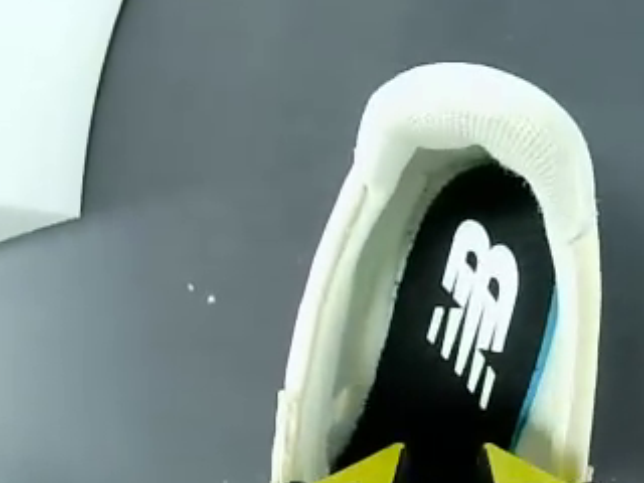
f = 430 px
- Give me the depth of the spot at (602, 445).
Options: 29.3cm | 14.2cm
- 14.2cm
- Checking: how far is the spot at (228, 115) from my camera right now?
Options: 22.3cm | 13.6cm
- 22.3cm
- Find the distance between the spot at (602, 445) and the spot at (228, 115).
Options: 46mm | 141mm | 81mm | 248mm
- 248mm
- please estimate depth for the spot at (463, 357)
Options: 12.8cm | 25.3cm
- 12.8cm
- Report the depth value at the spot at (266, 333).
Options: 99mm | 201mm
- 201mm
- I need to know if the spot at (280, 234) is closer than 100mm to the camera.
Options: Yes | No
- No
